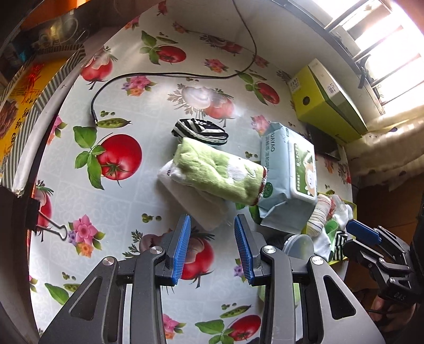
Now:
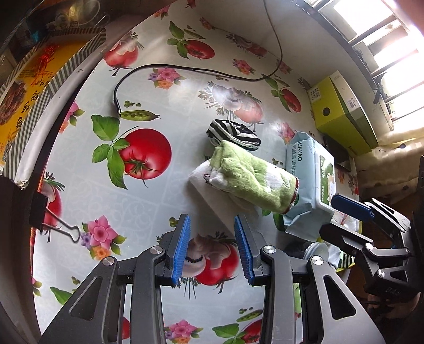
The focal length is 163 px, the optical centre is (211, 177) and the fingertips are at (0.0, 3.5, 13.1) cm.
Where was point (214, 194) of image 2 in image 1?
[181, 190]
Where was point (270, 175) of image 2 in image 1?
[232, 167]
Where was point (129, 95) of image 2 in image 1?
[104, 106]
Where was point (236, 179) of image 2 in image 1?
[193, 173]
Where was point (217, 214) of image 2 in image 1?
[186, 209]
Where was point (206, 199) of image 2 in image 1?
[175, 195]
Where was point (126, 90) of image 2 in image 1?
[102, 101]
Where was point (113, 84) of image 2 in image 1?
[90, 97]
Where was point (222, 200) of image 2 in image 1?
[189, 195]
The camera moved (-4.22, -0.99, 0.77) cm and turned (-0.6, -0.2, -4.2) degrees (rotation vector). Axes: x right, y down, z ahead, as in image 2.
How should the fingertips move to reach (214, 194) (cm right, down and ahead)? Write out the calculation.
Match in image 1: (181, 190)
Lens distortion: small
With the camera's turn undone = (181, 190) rotated by (0.6, 0.2, 4.2) degrees = (181, 186)
Parallax in x = 181 − 214 = -33 px
Pixels from centre = 181 − 211 = -30 px
Depth = (focal length × move right − pixels from centre × move ahead) / parallax = (163 × (-4.22) − (-30) × 0.77) / (-33) = (-687.86 − (-23.1)) / (-33) = -664.76 / (-33) = 20.1 cm
Right of the camera = (x − centre x) × depth / focal length = (214 − 211) × 20.1 / 163 = 0.4 cm
Down from the camera = (y − centre y) × depth / focal length = (194 − 177) × 20.1 / 163 = 2.1 cm
Offset = (right, down, depth) − fingertips = (0.4, 2.1, 20.1) − (0.0, 3.5, 13.1) = (0.4, -1.4, 7.0) cm
If I closed now, would that point be between the fingertips? no
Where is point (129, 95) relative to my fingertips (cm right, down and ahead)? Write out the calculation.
Match in image 1: (104, 106)
Lens distortion: too large to triangulate
Estimated depth ≈ 19.5 cm
Right of the camera ≈ -12.0 cm
Down from the camera ≈ -11.9 cm
Offset = (right, down, depth) − fingertips = (-12.0, -11.9, 19.5) − (0.0, 3.5, 13.1) = (-12.0, -15.4, 6.4) cm
If I closed now, would that point be between the fingertips? no
